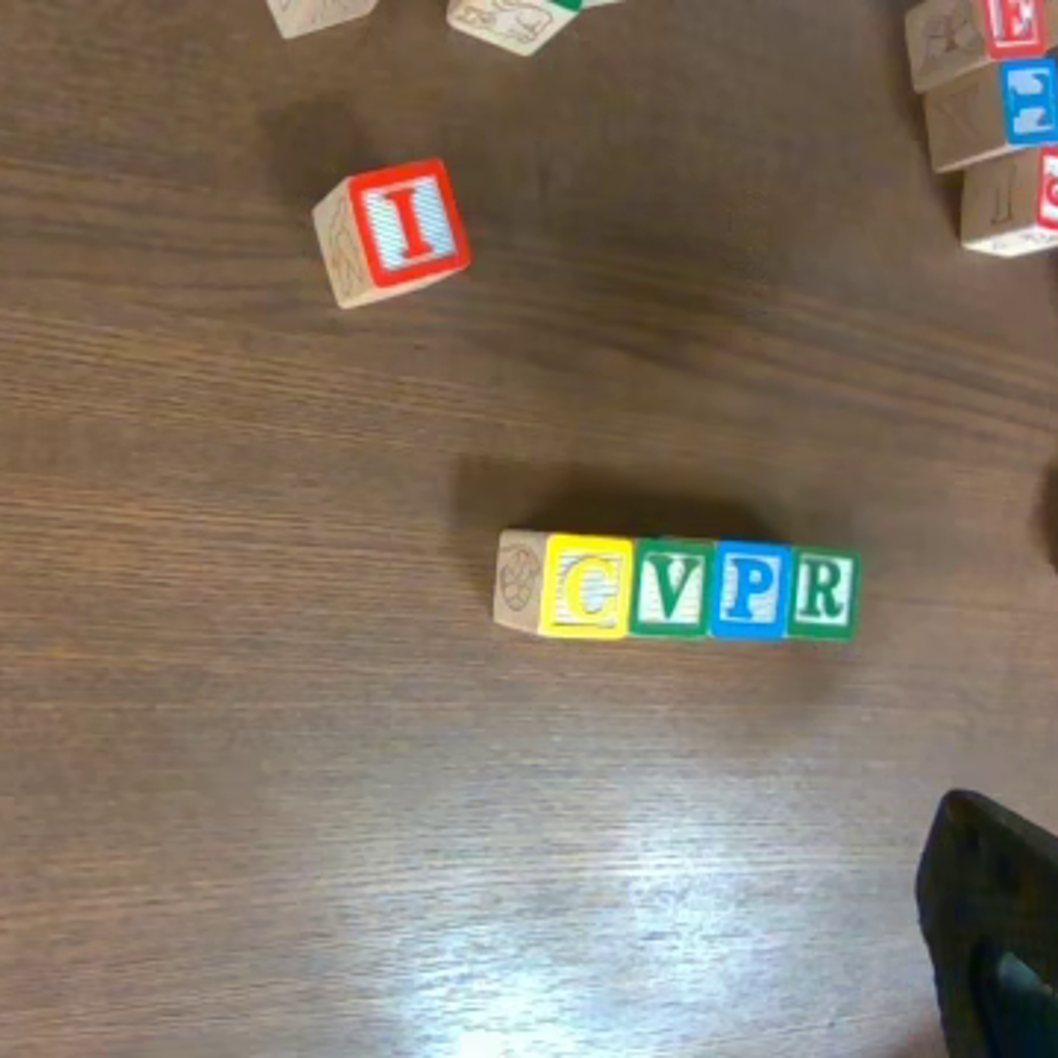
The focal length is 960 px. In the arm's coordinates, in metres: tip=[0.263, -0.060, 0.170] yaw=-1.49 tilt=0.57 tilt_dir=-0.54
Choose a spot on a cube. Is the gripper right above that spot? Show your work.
Cube: at (395, 239)
Spot straight below the gripper: (159, 644)
Gap right in the picture ≈ 0.057 m
Gap up in the picture ≈ 0.111 m
Picture right, in the arm's axes = (cos(yaw), sin(yaw)) = (cos(-1.49), sin(-1.49)) = (0.081, -0.997)
Picture up, in the arm's axes = (-sin(yaw), cos(yaw)) = (0.997, 0.081)
Move = gap right × picture right + gap up × picture up = 0.057 × (0.081, -0.997) + 0.111 × (0.997, 0.081) = (0.115, -0.048) m
New position = tip + move = (0.263, -0.060) + (0.115, -0.048) = (0.378, -0.108) m
Length of the move = √(0.115² + (-0.048)²) = 0.125 m
Lined up (within 0.02 m)? 0.125 ≥ 0.02, so no
